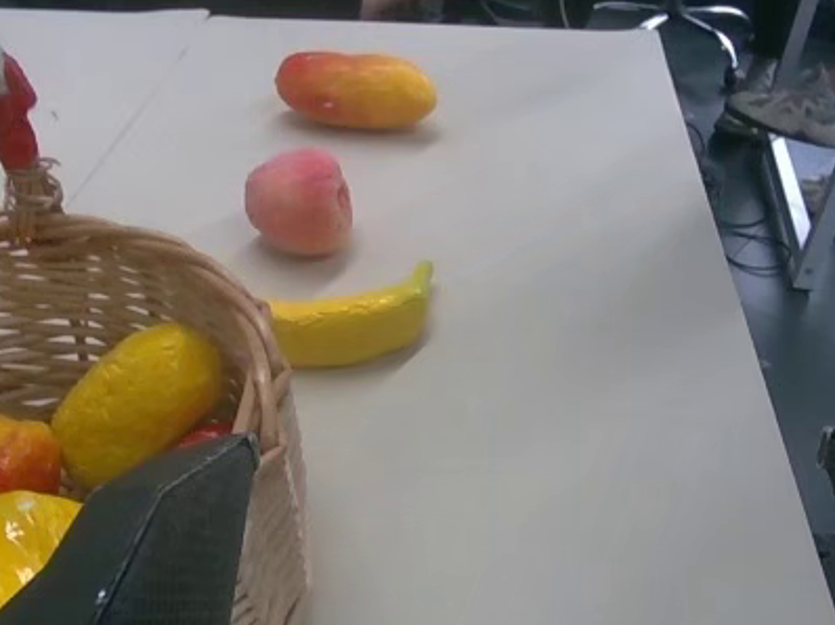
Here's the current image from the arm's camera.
### Checking: how far is the mango at pixel (343, 91) from my camera right now, in centimeters? Answer in a sentence.
The depth is 55.2 centimeters.

### Width across the mango at pixel (343, 91), please. [centimeters] Answer in a sentence.
It's about 4.7 centimeters across.

### Let's figure out how wide the peach at pixel (301, 208) is. [centimeters] Answer in a sentence.
I'd estimate 5.5 centimeters.

### what depth is the banana at
[centimeters] Tell me briefly.
Looks like 38.2 centimeters.

### How long is the mango at pixel (343, 91) from one end to the other, in centimeters? Tell me briefly.
10.8 centimeters or so.

